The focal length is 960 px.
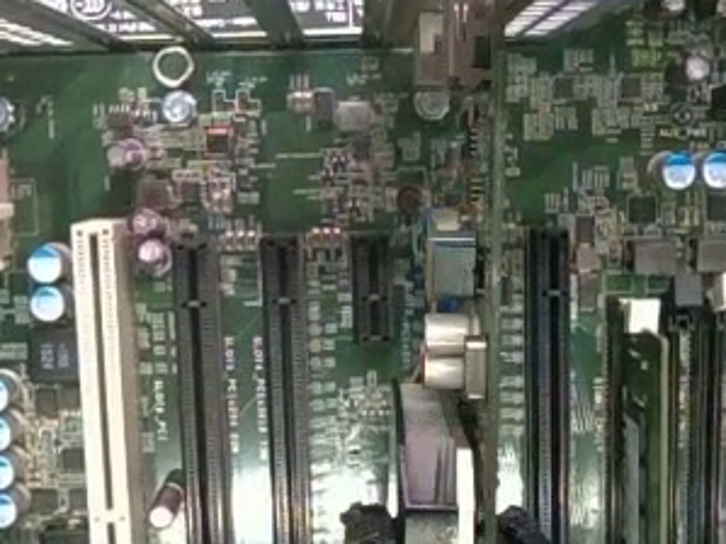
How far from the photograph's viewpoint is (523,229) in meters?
0.224

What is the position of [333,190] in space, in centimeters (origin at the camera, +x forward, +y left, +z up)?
(22.4, 0.7, 1.9)

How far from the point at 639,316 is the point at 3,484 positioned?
149 mm

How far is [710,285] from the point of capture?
21.7 cm

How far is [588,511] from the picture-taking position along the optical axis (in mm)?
231

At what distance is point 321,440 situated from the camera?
0.755 ft

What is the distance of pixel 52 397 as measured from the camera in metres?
0.227

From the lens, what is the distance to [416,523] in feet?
0.445

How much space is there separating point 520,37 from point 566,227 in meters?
0.045

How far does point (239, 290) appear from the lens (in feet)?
0.740

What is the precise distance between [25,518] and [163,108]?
4.05 inches

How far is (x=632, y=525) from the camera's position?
231 mm

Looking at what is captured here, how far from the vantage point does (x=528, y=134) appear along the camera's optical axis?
0.222 m

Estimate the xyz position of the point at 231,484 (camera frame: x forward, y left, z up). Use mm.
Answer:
(231, 31, -51)

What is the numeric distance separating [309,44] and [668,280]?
100 mm

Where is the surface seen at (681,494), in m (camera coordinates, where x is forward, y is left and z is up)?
(0.230, -0.077, -0.054)

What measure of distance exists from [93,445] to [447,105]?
4.40 inches

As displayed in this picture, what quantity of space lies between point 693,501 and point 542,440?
4.0 cm
